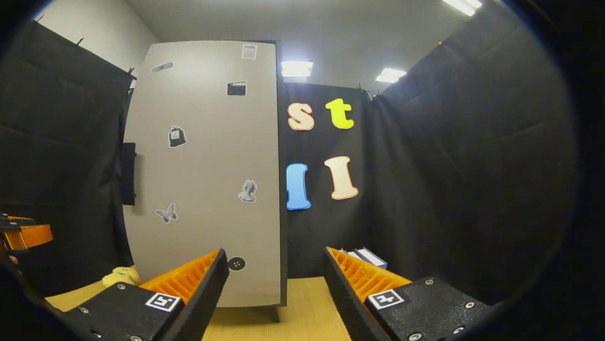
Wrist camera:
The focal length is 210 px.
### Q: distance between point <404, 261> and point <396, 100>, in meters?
1.039 m

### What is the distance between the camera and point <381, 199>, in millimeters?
1075 mm

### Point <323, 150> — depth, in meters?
1.219 m

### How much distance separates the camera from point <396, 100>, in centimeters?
108.9 cm

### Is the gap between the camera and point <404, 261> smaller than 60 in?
Yep

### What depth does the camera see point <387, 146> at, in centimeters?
116.0 cm

